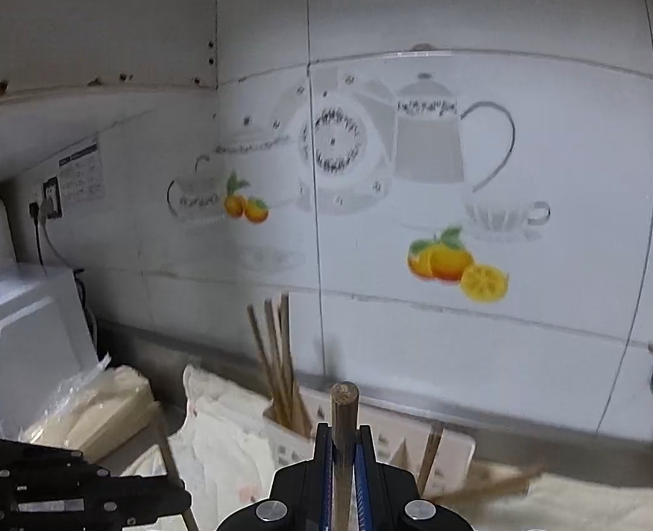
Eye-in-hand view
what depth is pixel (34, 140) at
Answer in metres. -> 0.419m
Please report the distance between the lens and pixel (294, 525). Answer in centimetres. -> 6.7cm
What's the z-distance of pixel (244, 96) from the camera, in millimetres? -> 406mm
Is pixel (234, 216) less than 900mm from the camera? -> Yes
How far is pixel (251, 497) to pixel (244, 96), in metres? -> 0.465m
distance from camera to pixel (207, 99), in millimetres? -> 430mm
